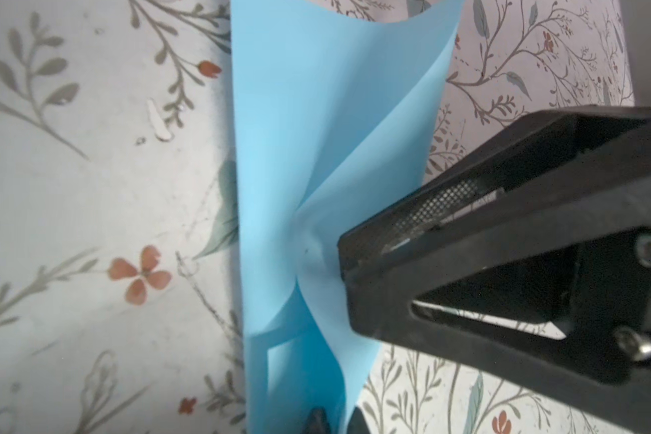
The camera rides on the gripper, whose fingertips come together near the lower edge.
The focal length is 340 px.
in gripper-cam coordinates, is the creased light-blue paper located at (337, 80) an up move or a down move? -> Up
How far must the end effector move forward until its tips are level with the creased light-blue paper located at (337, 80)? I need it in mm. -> 72 millimetres
